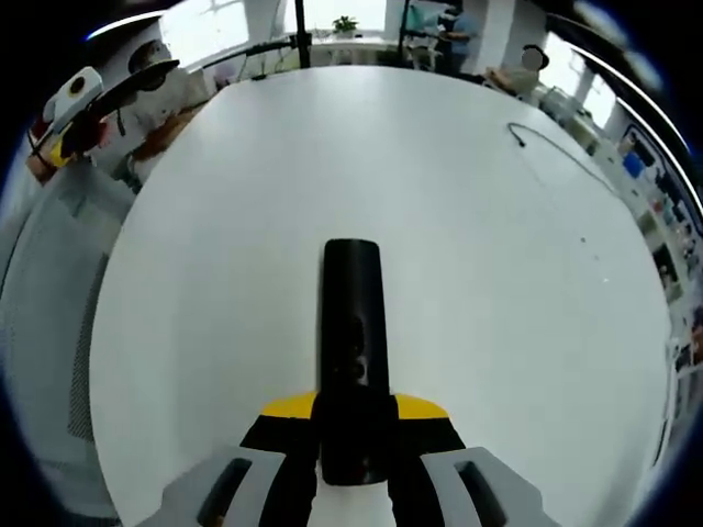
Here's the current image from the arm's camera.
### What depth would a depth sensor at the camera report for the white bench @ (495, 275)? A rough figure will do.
16 cm

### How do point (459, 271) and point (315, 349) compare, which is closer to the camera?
point (315, 349)

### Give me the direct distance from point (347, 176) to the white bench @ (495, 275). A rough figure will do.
16 cm

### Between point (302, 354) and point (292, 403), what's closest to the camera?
point (292, 403)

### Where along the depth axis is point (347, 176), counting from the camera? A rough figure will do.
20 cm

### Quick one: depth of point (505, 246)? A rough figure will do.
17 cm

